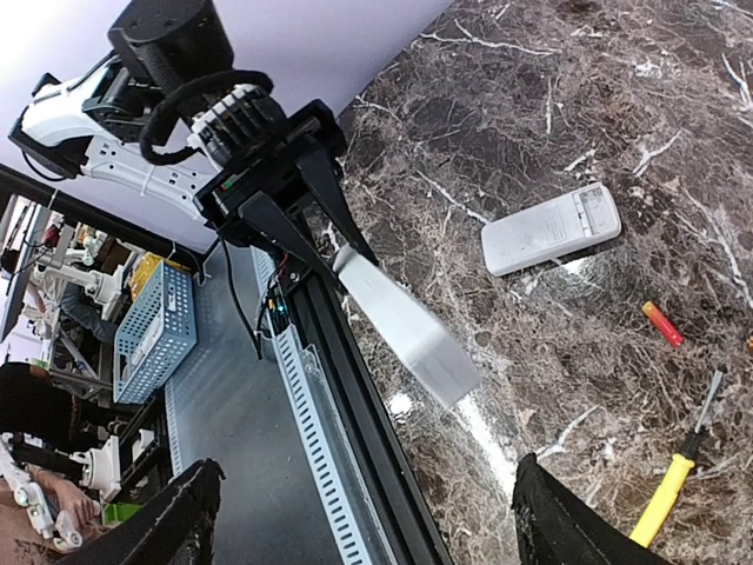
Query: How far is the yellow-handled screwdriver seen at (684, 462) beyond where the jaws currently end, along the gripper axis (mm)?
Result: ~67 millimetres
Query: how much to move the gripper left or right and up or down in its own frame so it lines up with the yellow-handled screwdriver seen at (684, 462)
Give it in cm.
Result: 22.3 centimetres to the right; 11.3 centimetres down
